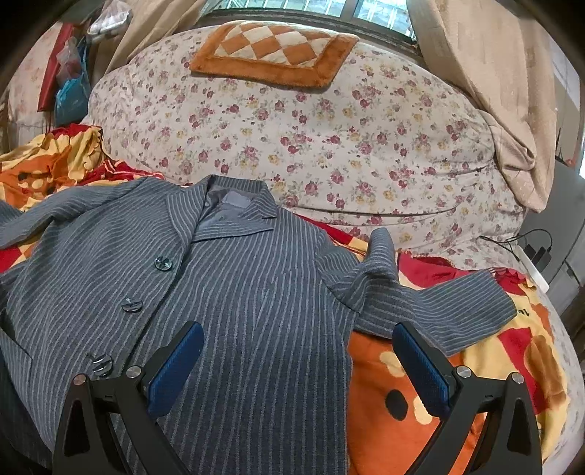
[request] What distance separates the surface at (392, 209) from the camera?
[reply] Depth: 44.9 centimetres.
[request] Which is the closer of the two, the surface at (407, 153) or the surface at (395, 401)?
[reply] The surface at (395, 401) is closest.
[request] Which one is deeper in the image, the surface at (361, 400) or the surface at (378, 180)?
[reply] It's the surface at (378, 180).
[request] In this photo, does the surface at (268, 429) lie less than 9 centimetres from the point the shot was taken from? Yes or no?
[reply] No.
